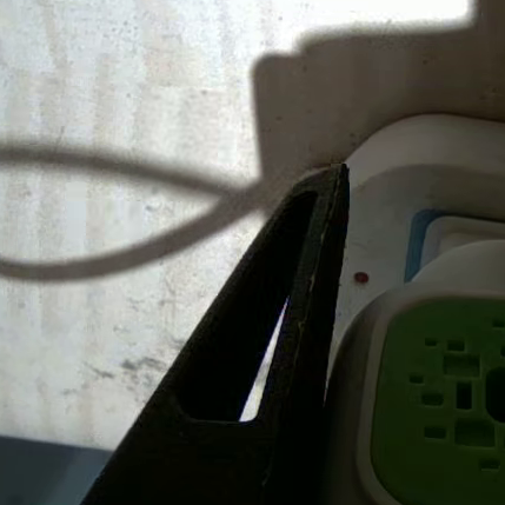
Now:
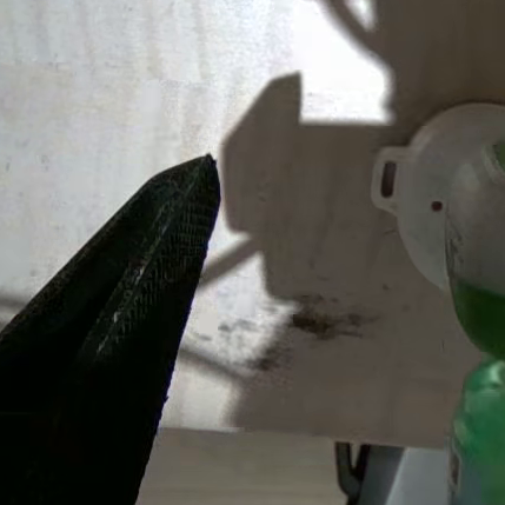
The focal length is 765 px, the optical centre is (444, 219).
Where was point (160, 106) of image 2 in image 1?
[8, 102]
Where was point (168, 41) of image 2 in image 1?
[4, 17]
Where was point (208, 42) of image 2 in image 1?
[58, 20]
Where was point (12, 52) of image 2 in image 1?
out of view
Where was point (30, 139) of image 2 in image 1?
out of view
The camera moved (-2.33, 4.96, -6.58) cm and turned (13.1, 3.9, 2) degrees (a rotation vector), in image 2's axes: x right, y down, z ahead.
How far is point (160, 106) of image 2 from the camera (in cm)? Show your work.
Same point in image 1: (8, 102)
Lens distortion: small
Without the rotation = (8, 102) rotated by (-13.1, -3.9, -2) degrees = (-62, 294)
Shift in x = -62 - 160 = -222 px
Pixels from centre = -62 - 444 = -506 px
Depth = (focal length · move right - pixels from centre · move ahead) / shift = (765 · (-2.33) - (-506) · (-6.58)) / (-222) = (-1782.45 - 3329.48) / (-222) = -5111.93 / (-222) = 23.0 cm
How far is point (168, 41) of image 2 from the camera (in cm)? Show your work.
Same point in image 1: (4, 17)
Lens distortion: small
Without the rotation = (4, 17) rotated by (-13.1, -3.9, -2) degrees = (-57, 208)
Shift in x = -57 - 168 = -225 px
Pixels from centre = -57 - 444 = -501 px
Depth = (focal length · move right - pixels from centre · move ahead) / shift = (765 · (-2.33) - (-501) · (-6.58)) / (-225) = (-1782.45 - 3296.58) / (-225) = -5079.03 / (-225) = 22.6 cm
